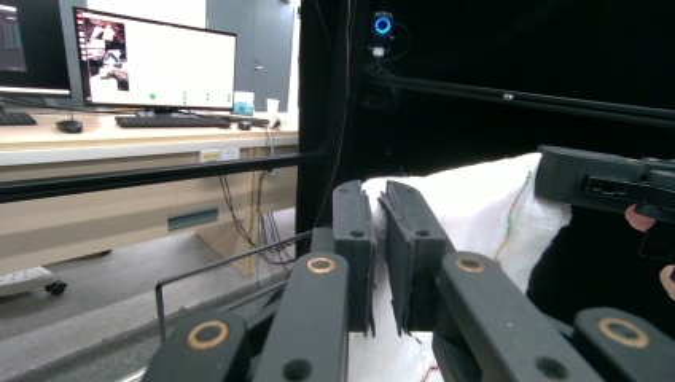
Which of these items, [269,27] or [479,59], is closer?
[479,59]

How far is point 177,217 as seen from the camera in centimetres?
142.6

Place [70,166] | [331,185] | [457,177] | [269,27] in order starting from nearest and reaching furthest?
[457,177] → [70,166] → [331,185] → [269,27]

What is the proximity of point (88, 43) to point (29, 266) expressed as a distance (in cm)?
83.8

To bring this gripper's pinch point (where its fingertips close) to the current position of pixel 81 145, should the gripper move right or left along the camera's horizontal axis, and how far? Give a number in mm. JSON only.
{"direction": "left", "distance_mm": 822}

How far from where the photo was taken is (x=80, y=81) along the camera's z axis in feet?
4.423

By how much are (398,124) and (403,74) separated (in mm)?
198

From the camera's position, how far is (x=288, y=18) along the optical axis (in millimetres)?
4796

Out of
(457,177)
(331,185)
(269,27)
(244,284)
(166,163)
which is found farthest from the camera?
(269,27)

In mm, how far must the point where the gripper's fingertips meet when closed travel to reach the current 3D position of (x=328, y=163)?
1341

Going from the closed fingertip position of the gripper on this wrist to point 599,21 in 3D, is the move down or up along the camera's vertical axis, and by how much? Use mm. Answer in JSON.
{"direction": "up", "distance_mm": 440}

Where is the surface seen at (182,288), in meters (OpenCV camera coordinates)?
(-0.734, 0.460, 1.621)

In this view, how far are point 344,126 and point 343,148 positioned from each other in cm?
9.3

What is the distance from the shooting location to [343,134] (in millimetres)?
1400

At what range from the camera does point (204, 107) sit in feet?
5.487

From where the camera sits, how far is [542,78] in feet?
3.223

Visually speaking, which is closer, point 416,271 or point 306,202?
point 416,271

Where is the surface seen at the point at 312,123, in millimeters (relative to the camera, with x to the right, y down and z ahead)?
(-102, -275, 1399)

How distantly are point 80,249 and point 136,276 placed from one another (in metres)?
0.499

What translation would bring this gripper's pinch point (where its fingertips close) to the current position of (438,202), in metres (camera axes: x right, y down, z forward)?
(0.029, -0.003, 0.020)

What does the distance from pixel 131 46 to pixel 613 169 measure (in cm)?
168.2

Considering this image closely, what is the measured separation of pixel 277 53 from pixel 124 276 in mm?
3976

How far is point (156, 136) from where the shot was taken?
4.169ft

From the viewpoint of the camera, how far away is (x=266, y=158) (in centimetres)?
123.2

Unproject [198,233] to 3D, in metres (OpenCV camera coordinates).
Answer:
(-0.843, 0.253, 2.080)

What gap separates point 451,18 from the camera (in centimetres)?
114.3

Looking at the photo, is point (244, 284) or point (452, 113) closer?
point (452, 113)
